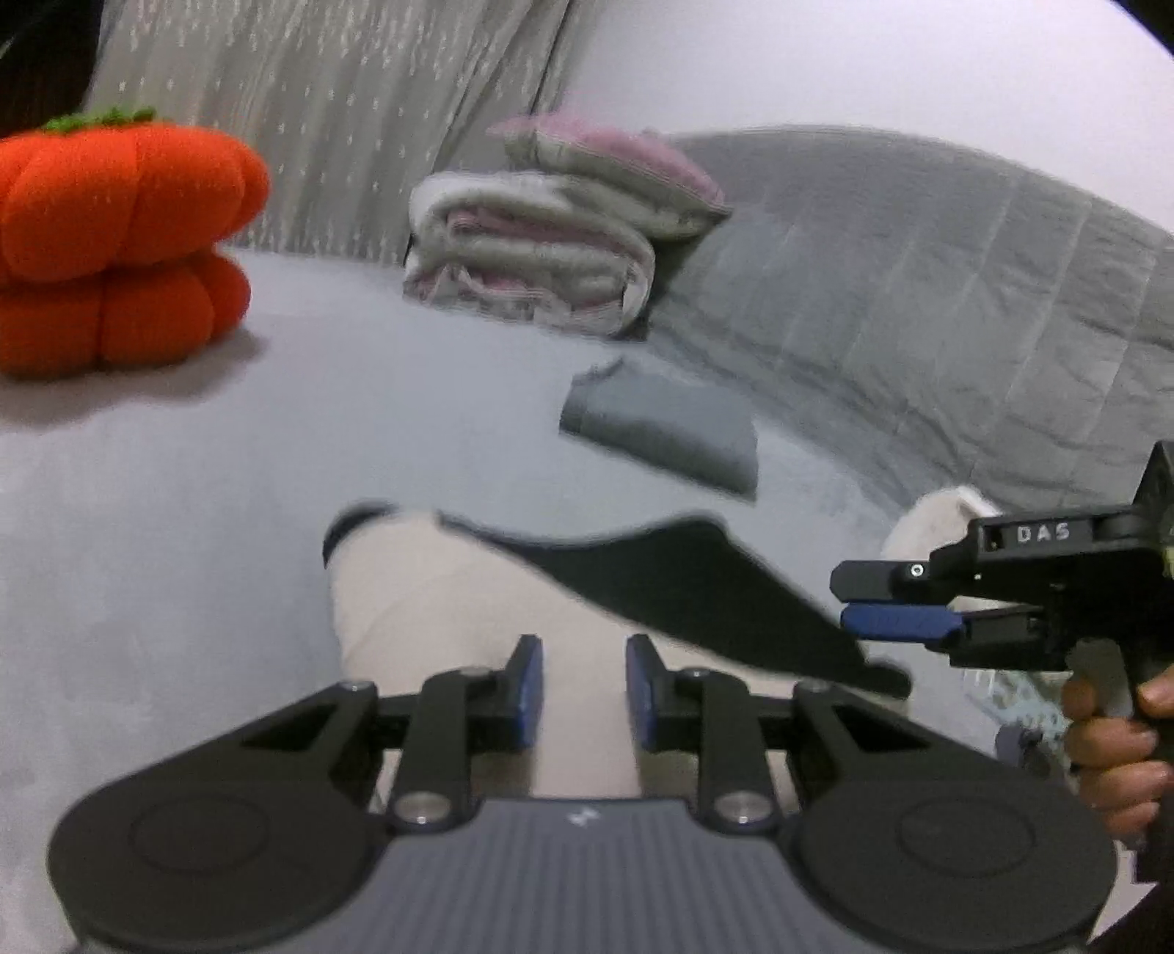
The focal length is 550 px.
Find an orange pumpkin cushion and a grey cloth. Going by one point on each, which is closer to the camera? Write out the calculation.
Orange pumpkin cushion: at (156, 306), depth ~ 34.7 cm
Grey cloth: at (698, 432), depth ~ 52.2 cm
Depths: 34.7 < 52.2
Answer: orange pumpkin cushion
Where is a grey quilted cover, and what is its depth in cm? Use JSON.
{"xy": [943, 312], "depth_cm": 66.6}
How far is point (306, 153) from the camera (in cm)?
167.1
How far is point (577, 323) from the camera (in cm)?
105.1
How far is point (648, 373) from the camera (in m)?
0.613
